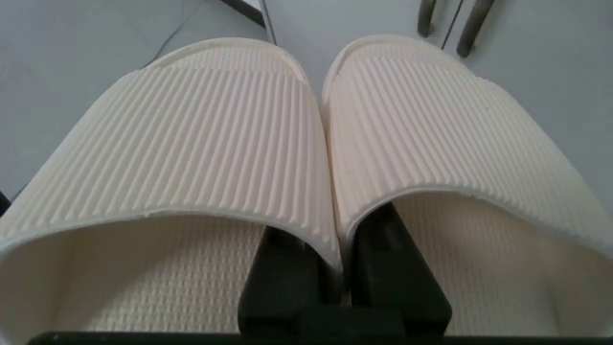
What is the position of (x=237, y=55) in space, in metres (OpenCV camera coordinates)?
(-0.034, -0.059, 0.156)

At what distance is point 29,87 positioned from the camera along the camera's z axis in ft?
4.16

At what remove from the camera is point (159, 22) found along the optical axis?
1280 mm

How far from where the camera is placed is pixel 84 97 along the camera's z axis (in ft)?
4.05

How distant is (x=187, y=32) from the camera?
1237 mm

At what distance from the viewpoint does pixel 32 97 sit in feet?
4.14

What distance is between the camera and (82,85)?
1253 mm

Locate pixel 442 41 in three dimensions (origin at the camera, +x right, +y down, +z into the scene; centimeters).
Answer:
(13.5, -12.8, 30.5)

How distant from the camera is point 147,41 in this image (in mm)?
1264

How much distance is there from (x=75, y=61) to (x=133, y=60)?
275 mm

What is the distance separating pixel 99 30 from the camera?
4.328ft

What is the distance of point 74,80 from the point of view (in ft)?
4.16

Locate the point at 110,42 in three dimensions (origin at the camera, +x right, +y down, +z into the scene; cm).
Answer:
(-81.7, -54.2, 129.5)
